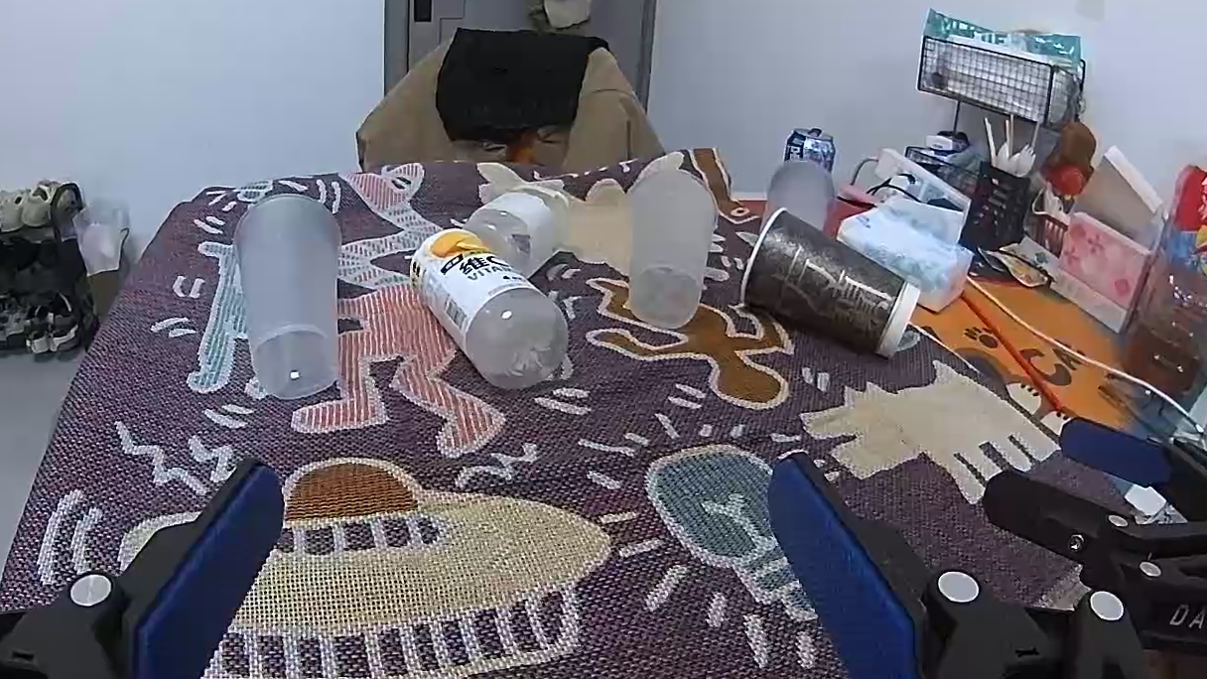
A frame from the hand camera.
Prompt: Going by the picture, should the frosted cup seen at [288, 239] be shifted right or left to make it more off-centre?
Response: Left

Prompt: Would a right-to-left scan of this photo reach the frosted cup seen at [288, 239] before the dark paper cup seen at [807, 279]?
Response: No

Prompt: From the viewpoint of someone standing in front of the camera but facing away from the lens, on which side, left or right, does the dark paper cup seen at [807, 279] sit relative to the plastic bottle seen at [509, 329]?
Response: Right

